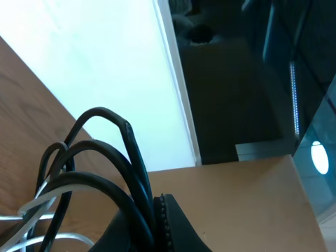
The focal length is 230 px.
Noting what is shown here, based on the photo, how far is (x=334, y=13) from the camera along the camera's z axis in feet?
1.948

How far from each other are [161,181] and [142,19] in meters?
0.776

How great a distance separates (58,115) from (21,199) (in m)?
0.260

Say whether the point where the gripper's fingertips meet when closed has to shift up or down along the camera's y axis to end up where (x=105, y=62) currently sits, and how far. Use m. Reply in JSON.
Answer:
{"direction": "up", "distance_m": 0.195}

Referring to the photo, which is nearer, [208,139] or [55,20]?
[55,20]

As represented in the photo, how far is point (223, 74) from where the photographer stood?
726 mm

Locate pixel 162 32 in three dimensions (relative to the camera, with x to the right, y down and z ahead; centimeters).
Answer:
(-1.4, -20.9, 50.8)

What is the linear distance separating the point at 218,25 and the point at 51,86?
480 millimetres

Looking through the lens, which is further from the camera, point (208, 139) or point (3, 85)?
point (208, 139)

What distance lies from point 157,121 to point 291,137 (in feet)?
2.168

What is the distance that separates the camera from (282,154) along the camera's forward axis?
3.593ft

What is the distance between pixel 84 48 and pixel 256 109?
65.0 cm

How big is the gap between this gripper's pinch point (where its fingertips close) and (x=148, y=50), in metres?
0.498

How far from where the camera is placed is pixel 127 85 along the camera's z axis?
2.081 feet

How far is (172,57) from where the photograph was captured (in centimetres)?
57.2

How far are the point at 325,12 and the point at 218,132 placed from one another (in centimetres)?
53.5

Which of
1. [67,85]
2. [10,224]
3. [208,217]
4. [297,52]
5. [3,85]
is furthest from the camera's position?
[208,217]

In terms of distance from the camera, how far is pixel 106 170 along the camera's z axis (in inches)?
36.62

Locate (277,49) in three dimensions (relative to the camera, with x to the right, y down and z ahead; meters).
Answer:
(0.309, -0.217, 0.666)

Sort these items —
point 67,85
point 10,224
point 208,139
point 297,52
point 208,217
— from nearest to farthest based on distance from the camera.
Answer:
point 10,224, point 67,85, point 297,52, point 208,217, point 208,139

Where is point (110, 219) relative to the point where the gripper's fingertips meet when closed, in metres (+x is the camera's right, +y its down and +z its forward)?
(-0.227, 0.345, 0.810)

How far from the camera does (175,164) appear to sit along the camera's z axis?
1.061 m

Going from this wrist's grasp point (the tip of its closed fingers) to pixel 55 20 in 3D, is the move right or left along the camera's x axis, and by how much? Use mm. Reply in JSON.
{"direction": "left", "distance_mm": 230}

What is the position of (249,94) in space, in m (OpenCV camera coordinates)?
(0.281, -0.111, 0.811)

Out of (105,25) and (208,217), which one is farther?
(208,217)

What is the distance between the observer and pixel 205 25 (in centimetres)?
58.7

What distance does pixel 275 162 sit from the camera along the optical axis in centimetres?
100.6
